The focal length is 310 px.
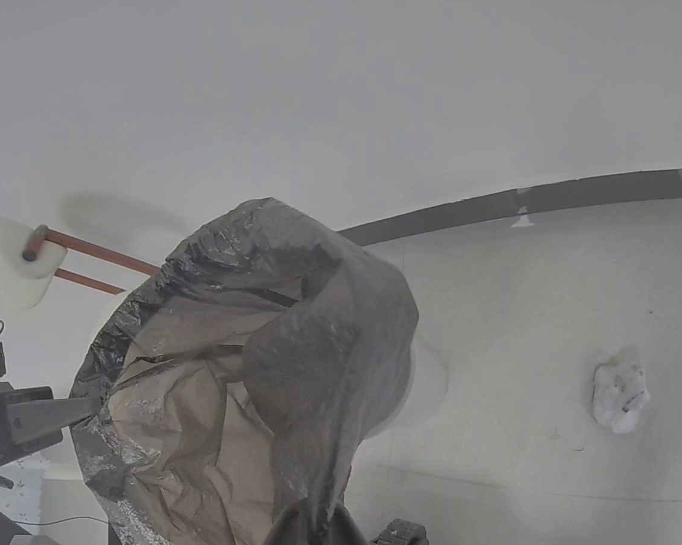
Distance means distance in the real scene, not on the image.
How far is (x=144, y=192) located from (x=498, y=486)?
3.156 feet

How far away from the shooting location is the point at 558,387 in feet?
1.53

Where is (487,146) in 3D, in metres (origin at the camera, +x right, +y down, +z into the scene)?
(0.238, -0.212, 0.486)

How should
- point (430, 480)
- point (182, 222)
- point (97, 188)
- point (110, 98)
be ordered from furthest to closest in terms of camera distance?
point (182, 222) → point (97, 188) → point (430, 480) → point (110, 98)

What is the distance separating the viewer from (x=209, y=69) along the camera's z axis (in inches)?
15.19

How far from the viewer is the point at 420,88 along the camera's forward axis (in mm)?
410

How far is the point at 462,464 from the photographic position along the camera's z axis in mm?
494

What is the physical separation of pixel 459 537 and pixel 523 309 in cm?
45.1

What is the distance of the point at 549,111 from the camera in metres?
0.40

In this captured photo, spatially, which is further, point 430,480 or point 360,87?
point 430,480

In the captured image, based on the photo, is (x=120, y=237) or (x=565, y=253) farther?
(x=120, y=237)

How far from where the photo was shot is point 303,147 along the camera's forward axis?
0.54 meters

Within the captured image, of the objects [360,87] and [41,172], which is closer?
[360,87]

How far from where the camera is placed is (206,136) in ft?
1.67

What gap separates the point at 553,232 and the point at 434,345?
34.2 centimetres

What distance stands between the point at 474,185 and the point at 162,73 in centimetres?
55.0

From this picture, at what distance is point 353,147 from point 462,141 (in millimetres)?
178

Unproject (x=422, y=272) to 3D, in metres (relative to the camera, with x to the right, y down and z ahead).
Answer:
(0.189, -0.004, 0.721)

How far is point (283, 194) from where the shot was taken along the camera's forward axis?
66.5 centimetres

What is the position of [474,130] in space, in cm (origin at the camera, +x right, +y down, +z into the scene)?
(20.6, -22.5, 46.2)

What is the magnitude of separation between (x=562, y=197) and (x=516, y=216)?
0.359 feet

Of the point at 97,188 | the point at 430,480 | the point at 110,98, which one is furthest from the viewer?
the point at 97,188

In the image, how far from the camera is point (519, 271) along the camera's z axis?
59.5cm
